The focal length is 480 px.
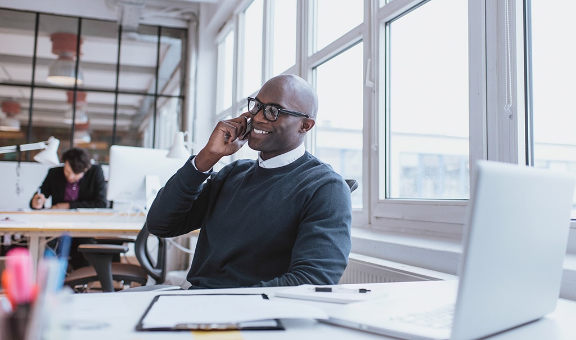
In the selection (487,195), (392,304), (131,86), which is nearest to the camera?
(487,195)

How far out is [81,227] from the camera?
119 inches

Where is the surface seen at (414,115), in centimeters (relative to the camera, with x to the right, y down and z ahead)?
(63, -27, 241)

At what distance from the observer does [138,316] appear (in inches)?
30.9

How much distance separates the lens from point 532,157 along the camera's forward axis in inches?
65.1

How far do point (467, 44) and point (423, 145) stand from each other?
0.53m

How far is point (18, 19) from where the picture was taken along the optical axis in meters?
6.20

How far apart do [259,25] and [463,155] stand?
3.34 meters

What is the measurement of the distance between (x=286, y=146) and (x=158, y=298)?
844 millimetres

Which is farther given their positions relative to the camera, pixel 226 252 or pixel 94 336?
pixel 226 252

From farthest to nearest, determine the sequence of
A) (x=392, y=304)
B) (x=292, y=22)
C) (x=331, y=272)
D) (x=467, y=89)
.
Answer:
(x=292, y=22), (x=467, y=89), (x=331, y=272), (x=392, y=304)

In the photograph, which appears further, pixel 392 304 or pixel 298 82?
pixel 298 82

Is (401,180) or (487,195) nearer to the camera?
(487,195)

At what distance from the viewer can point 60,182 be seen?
448cm

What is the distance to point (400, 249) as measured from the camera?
192cm

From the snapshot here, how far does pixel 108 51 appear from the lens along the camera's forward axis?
21.3ft

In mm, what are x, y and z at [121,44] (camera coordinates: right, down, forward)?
(-2265, -1707, 6523)

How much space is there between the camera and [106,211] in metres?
4.03

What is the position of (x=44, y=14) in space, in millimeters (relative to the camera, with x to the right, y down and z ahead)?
(-3151, -2014, 6223)

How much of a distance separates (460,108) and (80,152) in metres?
3.44

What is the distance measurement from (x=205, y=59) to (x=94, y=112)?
167 centimetres

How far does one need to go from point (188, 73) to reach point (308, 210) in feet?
17.3

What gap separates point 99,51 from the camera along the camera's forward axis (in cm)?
647
